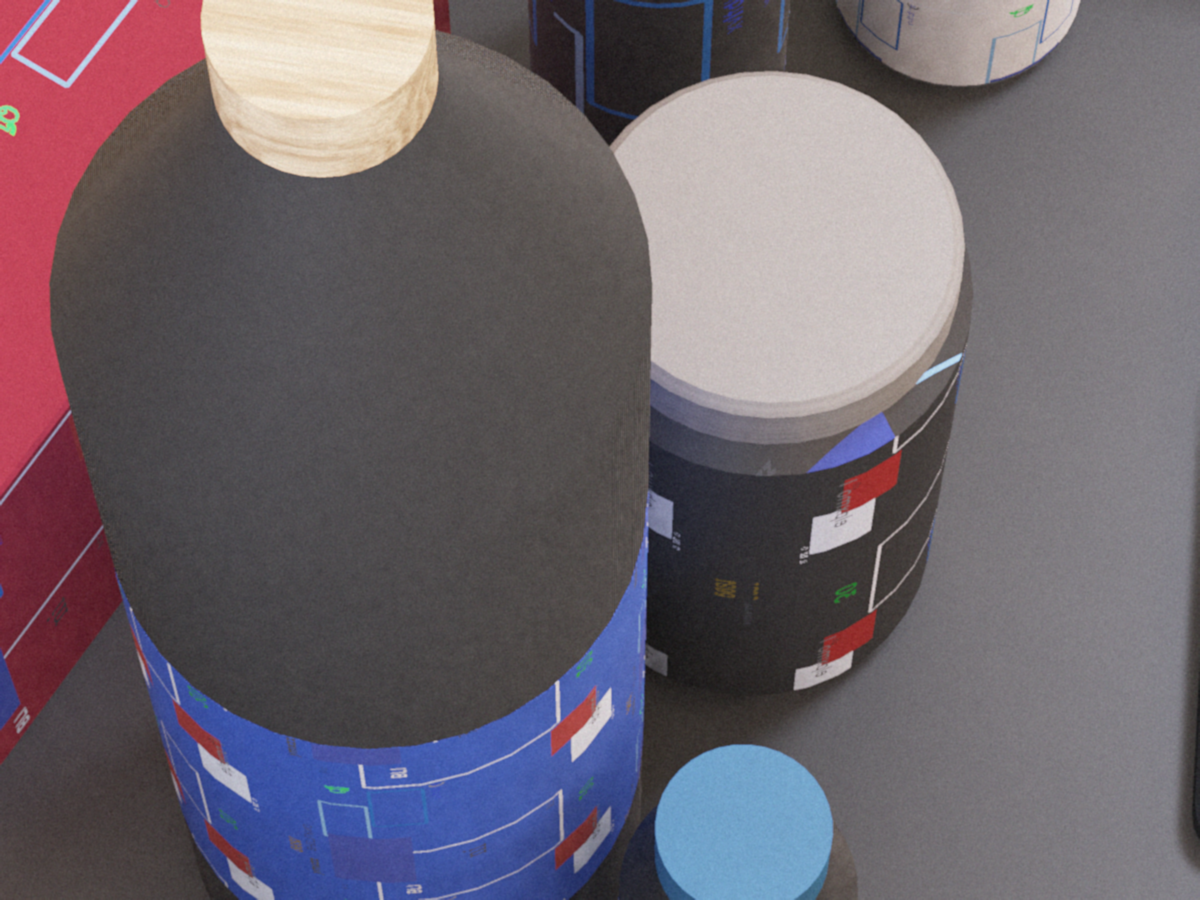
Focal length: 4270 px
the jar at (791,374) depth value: 72 cm
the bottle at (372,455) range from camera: 59 cm
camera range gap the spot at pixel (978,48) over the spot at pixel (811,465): 14 cm
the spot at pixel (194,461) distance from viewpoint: 60 cm
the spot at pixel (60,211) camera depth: 78 cm
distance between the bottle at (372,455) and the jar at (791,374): 15 cm
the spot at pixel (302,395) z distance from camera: 59 cm
